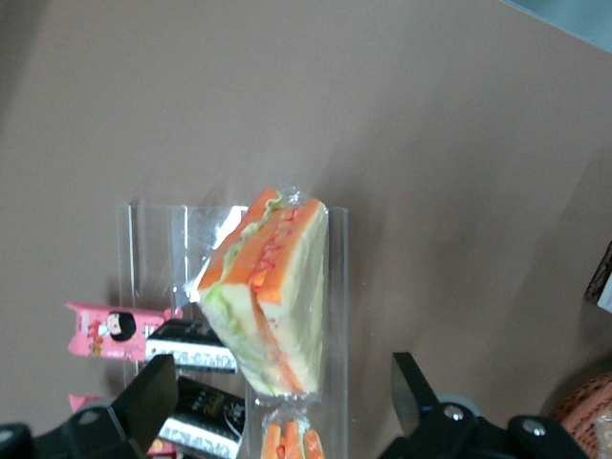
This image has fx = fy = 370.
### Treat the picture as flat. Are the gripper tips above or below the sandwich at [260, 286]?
below

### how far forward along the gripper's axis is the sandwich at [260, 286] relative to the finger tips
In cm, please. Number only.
1.8

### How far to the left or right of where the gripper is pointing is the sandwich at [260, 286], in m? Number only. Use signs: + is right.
-0.013

